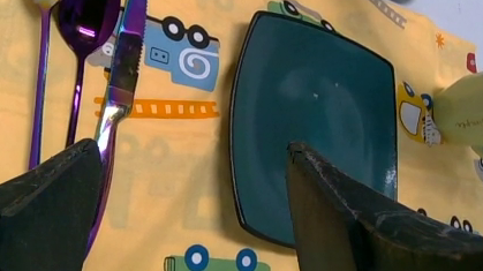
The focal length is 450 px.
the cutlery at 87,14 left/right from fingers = 71 mm to the left
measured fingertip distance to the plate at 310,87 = 252 mm
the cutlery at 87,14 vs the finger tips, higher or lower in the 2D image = higher
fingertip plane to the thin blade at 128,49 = 142 mm
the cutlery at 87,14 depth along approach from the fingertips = 138 mm
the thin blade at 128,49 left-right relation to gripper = left
